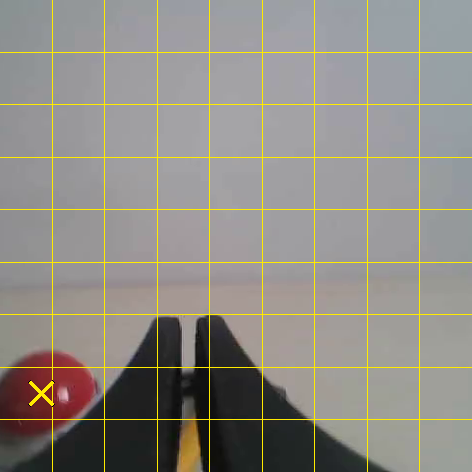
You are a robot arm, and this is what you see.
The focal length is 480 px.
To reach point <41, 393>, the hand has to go left.
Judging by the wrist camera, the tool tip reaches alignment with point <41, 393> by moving down.
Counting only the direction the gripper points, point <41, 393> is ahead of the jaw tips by 230 millimetres.
